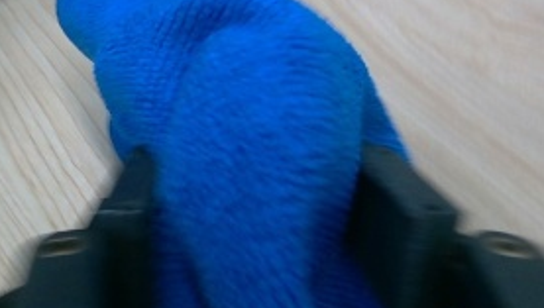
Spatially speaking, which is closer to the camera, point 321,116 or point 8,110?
point 321,116

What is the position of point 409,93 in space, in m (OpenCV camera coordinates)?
(0.058, -0.026, 0.190)

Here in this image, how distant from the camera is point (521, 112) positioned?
0.185 meters

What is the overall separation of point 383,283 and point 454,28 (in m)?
0.168

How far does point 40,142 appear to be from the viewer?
175 mm

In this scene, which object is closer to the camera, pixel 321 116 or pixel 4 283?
pixel 321 116

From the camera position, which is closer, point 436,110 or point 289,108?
point 289,108

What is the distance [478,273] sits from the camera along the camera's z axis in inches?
2.59

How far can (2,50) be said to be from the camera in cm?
20.5

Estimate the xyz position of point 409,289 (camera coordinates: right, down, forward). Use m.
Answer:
(0.022, 0.022, 0.074)

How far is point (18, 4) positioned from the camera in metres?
0.223

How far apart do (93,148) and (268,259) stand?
5.08 inches

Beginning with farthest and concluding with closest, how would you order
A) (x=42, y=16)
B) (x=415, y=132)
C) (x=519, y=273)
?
(x=42, y=16) → (x=415, y=132) → (x=519, y=273)

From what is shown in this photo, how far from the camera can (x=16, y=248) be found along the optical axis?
151 mm

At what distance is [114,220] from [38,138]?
13.2 centimetres

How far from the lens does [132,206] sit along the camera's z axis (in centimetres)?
7.2

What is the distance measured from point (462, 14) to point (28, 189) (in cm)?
21.3

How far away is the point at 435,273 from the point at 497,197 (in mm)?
106

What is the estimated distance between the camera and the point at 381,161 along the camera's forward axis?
0.089m

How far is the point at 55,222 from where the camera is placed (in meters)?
0.156

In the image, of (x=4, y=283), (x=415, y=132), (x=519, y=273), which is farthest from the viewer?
(x=415, y=132)

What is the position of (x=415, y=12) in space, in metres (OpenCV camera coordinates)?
(0.069, -0.069, 0.216)

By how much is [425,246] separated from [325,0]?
17.6 centimetres
